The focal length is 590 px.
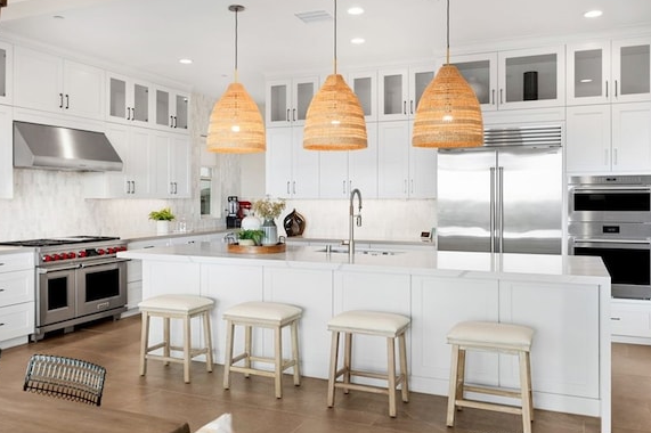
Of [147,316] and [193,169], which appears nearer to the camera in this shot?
[147,316]

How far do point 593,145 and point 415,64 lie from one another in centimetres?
204

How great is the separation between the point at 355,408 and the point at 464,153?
2976 mm

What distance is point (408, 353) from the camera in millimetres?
3958

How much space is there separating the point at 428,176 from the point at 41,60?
4.14m

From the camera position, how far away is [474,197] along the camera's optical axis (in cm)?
566

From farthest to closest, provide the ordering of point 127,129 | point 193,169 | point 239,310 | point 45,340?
point 193,169, point 127,129, point 45,340, point 239,310

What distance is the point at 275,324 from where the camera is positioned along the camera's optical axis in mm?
3776

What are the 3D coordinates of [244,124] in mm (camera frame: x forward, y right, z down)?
(4325, -602, -682)

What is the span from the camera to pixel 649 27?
17.1 ft

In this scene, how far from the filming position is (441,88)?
3.74 meters

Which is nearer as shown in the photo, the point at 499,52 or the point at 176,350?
the point at 176,350

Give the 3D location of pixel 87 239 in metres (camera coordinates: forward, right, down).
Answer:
(5.93, -2.43, 0.24)

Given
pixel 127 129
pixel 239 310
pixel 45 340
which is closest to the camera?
pixel 239 310

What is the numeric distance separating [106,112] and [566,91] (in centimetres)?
475

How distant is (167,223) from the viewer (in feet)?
23.8

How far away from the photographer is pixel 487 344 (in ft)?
10.5

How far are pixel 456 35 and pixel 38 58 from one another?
13.1 ft

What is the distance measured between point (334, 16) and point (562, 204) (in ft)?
8.92

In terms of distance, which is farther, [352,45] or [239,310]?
[352,45]

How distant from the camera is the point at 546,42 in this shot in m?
5.52

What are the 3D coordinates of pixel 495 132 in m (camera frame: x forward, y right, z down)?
(5.66, 1.63, -0.81)

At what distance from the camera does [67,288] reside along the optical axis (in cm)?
555
